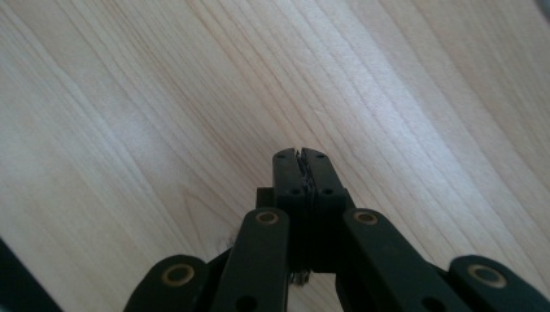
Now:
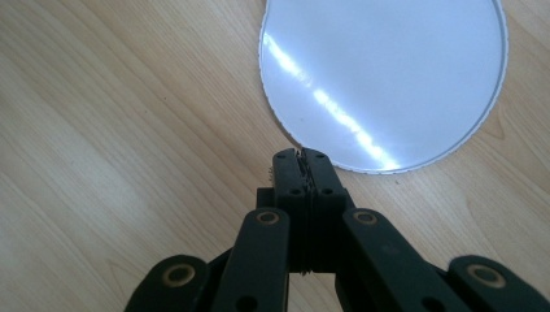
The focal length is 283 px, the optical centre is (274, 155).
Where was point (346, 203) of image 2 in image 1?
on the gripper
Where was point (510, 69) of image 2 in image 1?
out of view
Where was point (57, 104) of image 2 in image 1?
out of view
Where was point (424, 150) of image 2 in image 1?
out of view
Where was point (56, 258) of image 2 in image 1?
[100, 173]
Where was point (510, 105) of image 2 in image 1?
out of view
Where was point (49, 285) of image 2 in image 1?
[89, 214]
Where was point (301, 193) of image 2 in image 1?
on the gripper
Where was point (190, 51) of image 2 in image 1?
out of view
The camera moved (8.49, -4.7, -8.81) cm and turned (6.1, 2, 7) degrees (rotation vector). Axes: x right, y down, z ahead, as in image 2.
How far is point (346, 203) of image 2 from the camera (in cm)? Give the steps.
Match in image 1: it moves with the camera, so can't triangulate
Depth ≈ 8.2 cm
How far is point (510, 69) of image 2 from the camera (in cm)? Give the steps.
Match in image 1: out of view, so can't triangulate
Depth ≈ 20.2 cm
